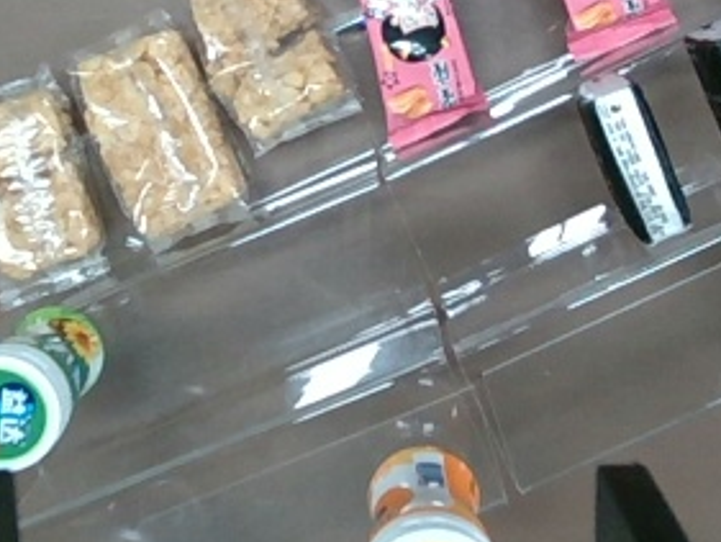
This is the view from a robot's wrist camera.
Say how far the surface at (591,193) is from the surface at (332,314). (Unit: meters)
0.174
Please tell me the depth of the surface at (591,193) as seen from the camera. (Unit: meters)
0.596
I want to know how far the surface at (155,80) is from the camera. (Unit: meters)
0.539
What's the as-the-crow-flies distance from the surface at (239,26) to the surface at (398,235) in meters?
0.158
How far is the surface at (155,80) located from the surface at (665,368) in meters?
0.350
